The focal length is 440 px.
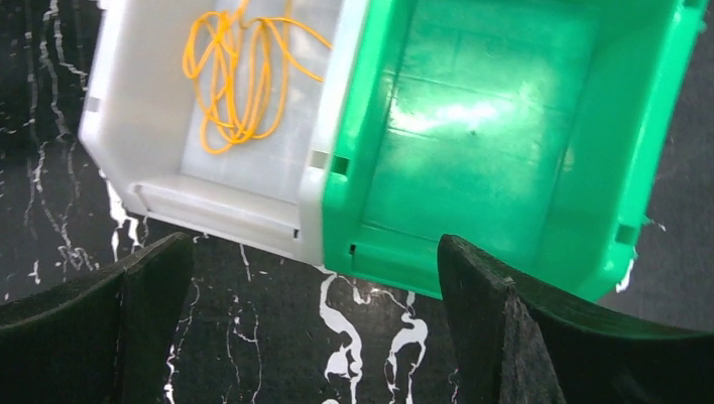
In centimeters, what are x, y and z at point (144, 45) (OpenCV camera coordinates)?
(-10.6, -7.8, 21.1)

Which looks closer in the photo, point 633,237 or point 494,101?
point 633,237

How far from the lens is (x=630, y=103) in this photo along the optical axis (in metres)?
0.177

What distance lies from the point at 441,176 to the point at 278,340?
0.142 metres

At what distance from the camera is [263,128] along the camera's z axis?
0.864 ft

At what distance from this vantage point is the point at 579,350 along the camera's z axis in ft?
0.218

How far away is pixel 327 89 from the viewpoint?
181 mm

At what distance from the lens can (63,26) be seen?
28.2cm

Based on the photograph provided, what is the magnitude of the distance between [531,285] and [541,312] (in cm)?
1.8

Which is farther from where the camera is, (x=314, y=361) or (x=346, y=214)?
(x=314, y=361)

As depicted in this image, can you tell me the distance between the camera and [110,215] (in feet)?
0.935

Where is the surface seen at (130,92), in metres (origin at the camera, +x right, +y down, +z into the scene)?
(-0.113, -0.055, 0.210)

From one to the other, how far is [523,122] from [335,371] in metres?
0.183

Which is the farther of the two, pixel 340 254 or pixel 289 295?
pixel 289 295

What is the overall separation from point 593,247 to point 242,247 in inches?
7.55

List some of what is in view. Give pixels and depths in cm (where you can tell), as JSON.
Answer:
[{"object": "green bin", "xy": [472, 98], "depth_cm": 24.7}, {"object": "white bin", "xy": [124, 98], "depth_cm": 20.7}, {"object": "yellow cable", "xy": [231, 76]}]

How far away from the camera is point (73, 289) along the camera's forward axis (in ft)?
0.301

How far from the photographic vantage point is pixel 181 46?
24.0cm
